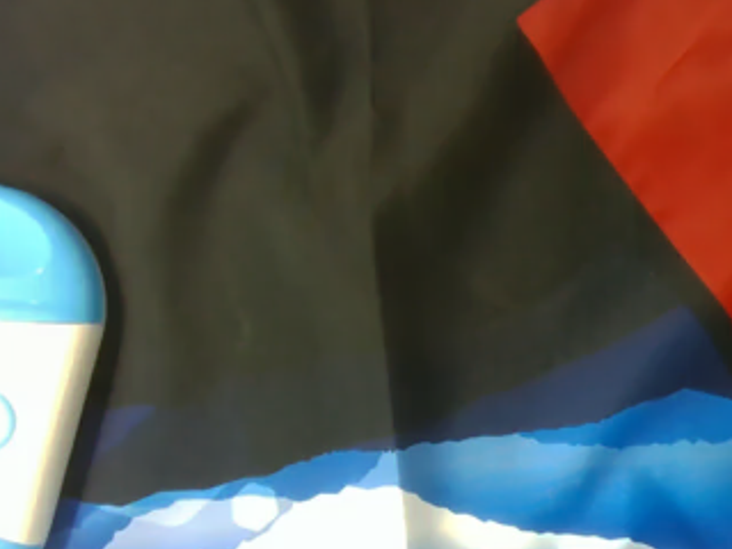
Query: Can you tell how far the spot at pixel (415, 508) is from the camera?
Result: The spot at pixel (415, 508) lies at roughly 41.8 centimetres from the camera.
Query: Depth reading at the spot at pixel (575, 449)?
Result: The depth of the spot at pixel (575, 449) is 41.3 centimetres.
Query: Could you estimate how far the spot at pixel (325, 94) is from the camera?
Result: Looking through the camera, the spot at pixel (325, 94) is about 42.9 centimetres away.
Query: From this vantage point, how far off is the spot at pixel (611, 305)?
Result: The estimated depth of the spot at pixel (611, 305) from the camera is 41.3 centimetres.
